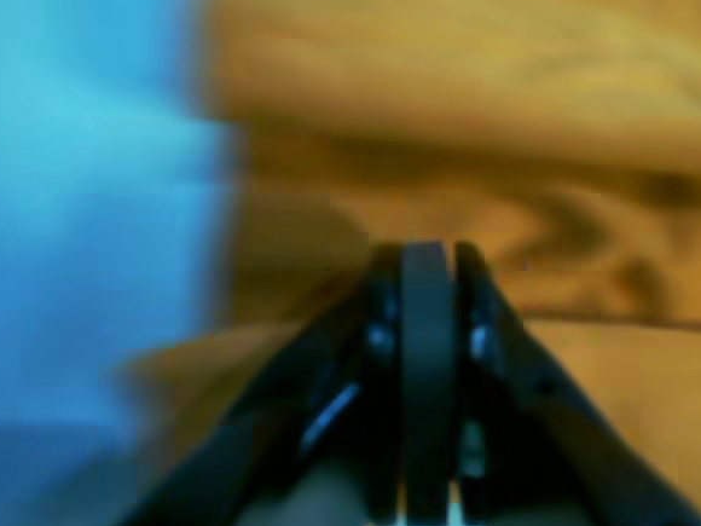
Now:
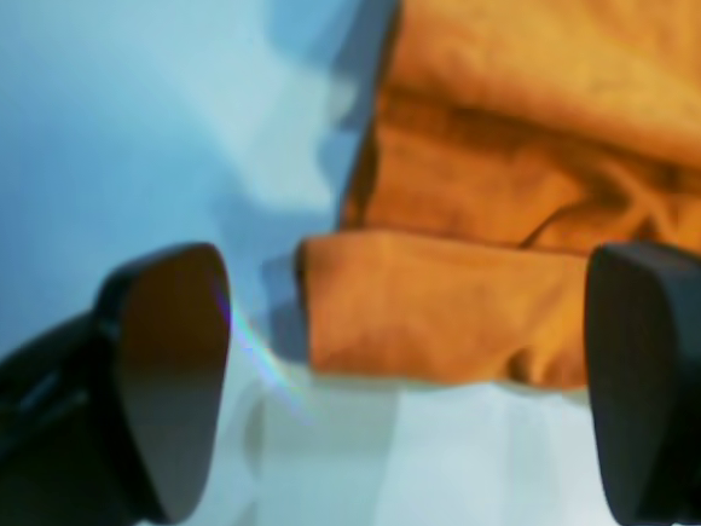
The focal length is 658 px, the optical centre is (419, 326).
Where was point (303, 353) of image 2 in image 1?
hidden
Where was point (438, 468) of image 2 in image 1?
out of view
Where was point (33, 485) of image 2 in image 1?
on the gripper
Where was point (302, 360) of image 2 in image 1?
hidden
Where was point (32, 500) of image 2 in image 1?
on the gripper
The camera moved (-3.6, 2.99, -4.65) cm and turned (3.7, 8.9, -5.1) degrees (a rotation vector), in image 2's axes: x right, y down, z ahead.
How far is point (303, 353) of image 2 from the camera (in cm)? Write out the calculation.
In image 1: hidden, so can't triangulate
Depth by eye ≈ 17.3 cm
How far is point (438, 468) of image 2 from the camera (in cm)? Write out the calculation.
In image 1: out of view, so can't triangulate
Depth by eye ≈ 17.3 cm
